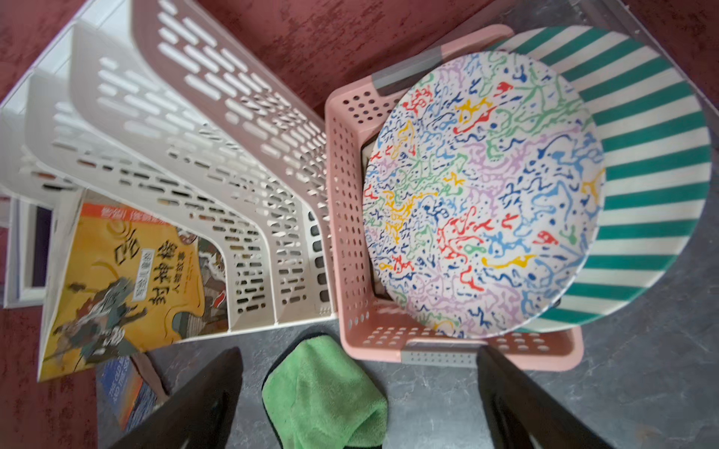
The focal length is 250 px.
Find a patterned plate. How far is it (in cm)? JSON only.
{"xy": [485, 180], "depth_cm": 23.3}
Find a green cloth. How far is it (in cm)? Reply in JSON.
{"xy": [325, 406], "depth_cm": 31.8}
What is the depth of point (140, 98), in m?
0.222
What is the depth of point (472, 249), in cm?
24.1
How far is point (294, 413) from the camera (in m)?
0.337
